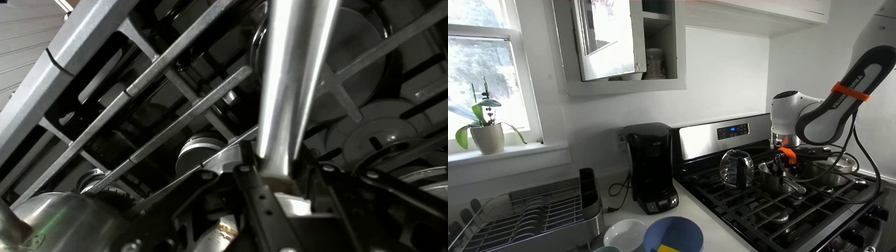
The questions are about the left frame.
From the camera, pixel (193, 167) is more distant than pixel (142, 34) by 9.5 cm.
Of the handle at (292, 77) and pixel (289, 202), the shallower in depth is the handle at (292, 77).
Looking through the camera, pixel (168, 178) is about 36.5 cm away.
